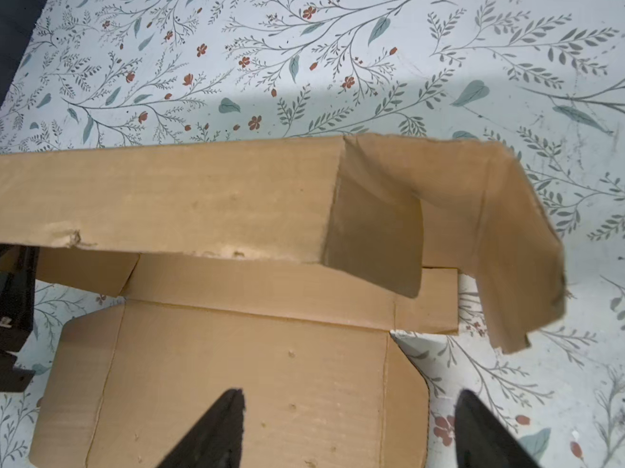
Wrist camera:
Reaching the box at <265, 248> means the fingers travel 3 cm to the left, 3 cm up and 3 cm forward.
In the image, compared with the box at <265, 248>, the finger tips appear lower.
